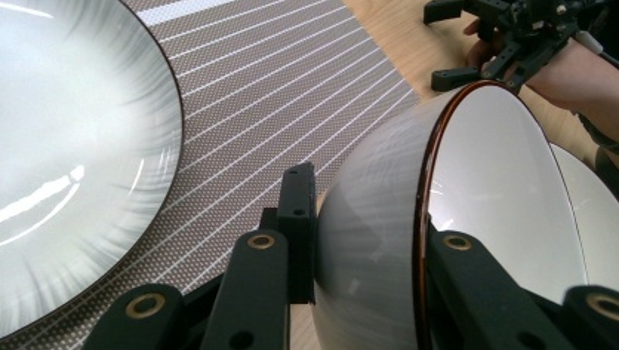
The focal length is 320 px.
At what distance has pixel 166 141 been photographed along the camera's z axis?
15.6cm

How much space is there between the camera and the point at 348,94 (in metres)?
0.26

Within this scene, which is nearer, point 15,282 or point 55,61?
point 15,282

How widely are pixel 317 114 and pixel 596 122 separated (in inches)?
12.73

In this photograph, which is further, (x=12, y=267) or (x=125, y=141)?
(x=125, y=141)

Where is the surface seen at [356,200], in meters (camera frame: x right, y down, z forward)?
(0.012, 0.007, 0.083)

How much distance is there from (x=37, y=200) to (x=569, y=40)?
43.3 cm

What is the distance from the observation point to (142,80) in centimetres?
16.7

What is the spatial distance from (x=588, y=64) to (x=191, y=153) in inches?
14.69

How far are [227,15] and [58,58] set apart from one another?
4.44 inches

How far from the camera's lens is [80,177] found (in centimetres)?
15.1

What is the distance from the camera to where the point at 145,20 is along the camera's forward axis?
0.20 m

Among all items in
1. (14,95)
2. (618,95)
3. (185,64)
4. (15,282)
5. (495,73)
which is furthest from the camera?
(618,95)

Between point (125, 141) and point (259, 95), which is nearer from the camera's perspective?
point (125, 141)

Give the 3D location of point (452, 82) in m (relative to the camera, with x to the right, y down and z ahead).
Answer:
(0.137, -0.089, 0.305)

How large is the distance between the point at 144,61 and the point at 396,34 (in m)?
0.25

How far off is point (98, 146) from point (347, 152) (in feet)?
0.52

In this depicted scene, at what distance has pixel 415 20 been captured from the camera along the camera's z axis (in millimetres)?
356

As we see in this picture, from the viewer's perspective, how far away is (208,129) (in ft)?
0.64

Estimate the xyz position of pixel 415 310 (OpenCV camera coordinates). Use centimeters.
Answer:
(2.1, 2.7, 6.4)

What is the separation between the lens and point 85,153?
0.507 feet

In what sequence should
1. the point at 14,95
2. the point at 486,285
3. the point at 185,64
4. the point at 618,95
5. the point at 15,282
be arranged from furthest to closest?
the point at 618,95 > the point at 185,64 > the point at 14,95 > the point at 15,282 > the point at 486,285

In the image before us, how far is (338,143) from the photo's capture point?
0.24 m
